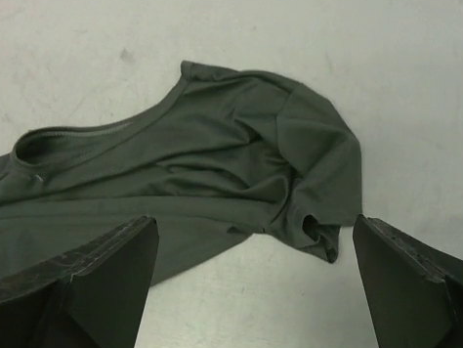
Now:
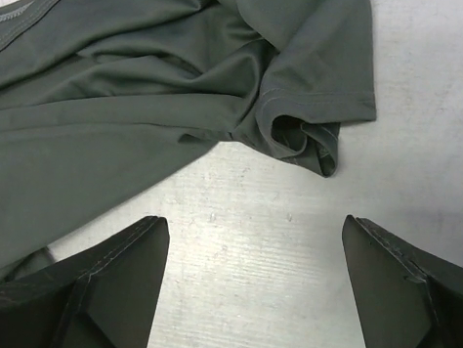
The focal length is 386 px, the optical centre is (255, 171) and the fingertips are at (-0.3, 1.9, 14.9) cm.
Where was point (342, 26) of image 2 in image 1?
[343, 165]
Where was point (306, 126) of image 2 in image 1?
[318, 226]
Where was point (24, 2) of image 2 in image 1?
[118, 124]
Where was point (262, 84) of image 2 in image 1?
[292, 196]
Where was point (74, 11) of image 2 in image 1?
[158, 135]
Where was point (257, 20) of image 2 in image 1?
[290, 155]
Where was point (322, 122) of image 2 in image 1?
[329, 224]
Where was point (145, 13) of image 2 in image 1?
[209, 141]
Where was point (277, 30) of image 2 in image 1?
[302, 163]
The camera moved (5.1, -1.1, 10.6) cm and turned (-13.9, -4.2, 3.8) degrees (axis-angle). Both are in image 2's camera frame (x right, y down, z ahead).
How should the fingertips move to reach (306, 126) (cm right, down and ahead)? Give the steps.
Match in image 1: (318, 226)
Lens distortion: small
Corrected for the turn = (318, 226) rotated by (13.9, 4.2, -3.8) degrees = (348, 127)
Disparity in x = 348 − 306 = 42 px
Pixels from centre = 348 − 255 = 93 px
Depth = (focal length × move right − pixels from centre × move ahead) / disparity = (386 × 5.1 − 93 × 10.6) / 42 = (1968.6 − 985.8) / 42 = 982.8 / 42 = 23.4 cm
Right of the camera = (x − centre x) × depth / focal length = (306 − 255) × 23.4 / 386 = 3.1 cm
Down from the camera = (y − centre y) × depth / focal length = (126 − 171) × 23.4 / 386 = -2.7 cm
From the fingertips = (right, down, depth) − fingertips = (3.1, -2.7, 23.4) − (-0.3, 1.9, 14.9) = (3.4, -4.6, 8.5) cm
Between the fingers? no
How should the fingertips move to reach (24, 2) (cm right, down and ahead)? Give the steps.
Match in image 1: (118, 124)
Lens distortion: small
Corrected for the turn = (118, 124) rotated by (13.9, 4.2, -3.8) degrees = (136, 35)
Disparity in x = 136 − 24 = 112 px
Pixels from centre = 136 − 255 = -119 px
Depth = (focal length × move right − pixels from centre × move ahead) / disparity = (386 × 5.1 − (-119) × 10.6) / 112 = (1968.6 − (-1261.4)) / 112 = 3230 / 112 = 28.8 cm
Right of the camera ≈ -17.5 cm
Down from the camera ≈ -12.8 cm
From the fingertips = (right, down, depth) − fingertips = (-17.5, -12.8, 28.8) − (-0.3, 1.9, 14.9) = (-17.2, -14.7, 13.9) cm
Between the fingers? no
